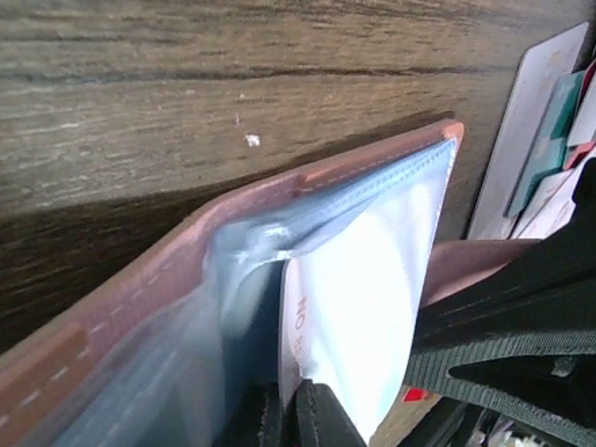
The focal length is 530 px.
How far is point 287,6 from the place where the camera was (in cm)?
6.5

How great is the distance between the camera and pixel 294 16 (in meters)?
0.067

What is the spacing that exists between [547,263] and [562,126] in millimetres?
81

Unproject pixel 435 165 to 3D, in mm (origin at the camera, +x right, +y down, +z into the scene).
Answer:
(29, -12, 115)

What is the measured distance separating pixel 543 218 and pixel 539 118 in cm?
8.2

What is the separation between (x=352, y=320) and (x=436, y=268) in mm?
56

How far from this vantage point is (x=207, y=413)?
0.076 meters

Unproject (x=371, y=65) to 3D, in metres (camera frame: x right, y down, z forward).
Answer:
(0.012, -0.026, 0.086)

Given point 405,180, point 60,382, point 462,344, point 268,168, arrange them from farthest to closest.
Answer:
point 462,344 → point 405,180 → point 268,168 → point 60,382

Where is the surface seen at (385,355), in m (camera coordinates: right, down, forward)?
(0.021, 0.032, 0.130)

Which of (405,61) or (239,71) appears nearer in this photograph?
(239,71)

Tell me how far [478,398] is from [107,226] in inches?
5.16

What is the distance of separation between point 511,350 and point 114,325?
0.113 m

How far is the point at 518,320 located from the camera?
0.451 ft

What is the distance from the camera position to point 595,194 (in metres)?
0.173

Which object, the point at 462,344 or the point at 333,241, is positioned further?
the point at 462,344

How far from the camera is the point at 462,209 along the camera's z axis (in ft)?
0.524

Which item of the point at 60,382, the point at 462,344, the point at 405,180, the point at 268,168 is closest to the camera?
the point at 60,382

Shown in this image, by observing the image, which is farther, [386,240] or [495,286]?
[495,286]

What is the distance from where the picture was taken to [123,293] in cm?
6.0

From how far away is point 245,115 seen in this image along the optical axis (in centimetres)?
6.8

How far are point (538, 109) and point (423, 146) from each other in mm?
84

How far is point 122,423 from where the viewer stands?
0.063m
